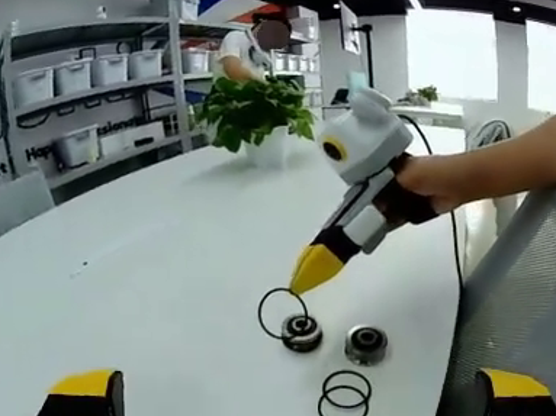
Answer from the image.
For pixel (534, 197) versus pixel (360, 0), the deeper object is pixel (360, 0).
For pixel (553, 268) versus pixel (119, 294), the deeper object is pixel (119, 294).
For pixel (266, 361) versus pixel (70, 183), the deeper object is pixel (70, 183).
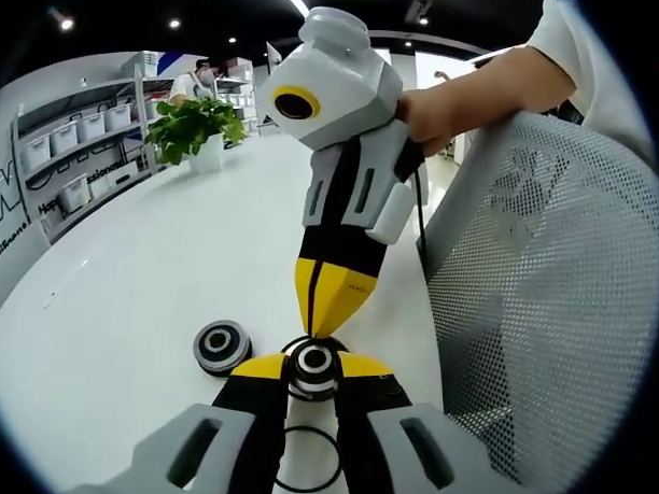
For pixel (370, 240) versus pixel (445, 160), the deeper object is pixel (445, 160).
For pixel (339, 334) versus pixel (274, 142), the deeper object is pixel (274, 142).
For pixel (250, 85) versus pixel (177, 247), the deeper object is pixel (250, 85).
